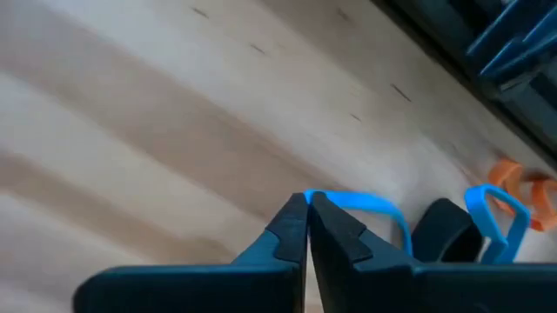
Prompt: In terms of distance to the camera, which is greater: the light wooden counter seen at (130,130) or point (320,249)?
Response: The light wooden counter seen at (130,130)

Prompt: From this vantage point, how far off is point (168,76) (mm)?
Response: Approx. 106 mm

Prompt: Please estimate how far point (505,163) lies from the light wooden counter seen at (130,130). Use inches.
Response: Approx. 6.6 in

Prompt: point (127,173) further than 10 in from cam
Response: No

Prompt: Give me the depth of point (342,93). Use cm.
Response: Approx. 11.5 cm

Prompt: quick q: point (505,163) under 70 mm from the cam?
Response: No

